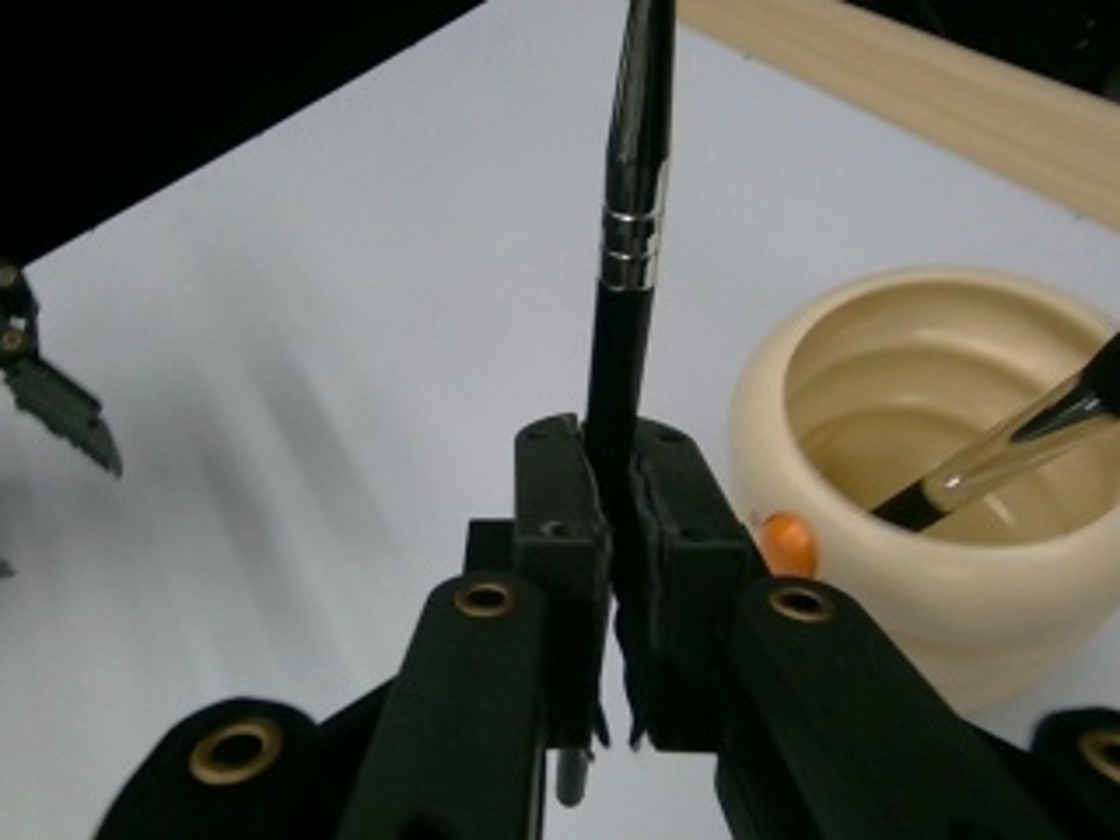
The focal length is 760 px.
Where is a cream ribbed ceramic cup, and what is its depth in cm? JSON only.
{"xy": [911, 358], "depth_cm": 23.0}
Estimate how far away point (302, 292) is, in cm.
41.4
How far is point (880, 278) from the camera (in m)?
0.207
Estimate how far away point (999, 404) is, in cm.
22.7
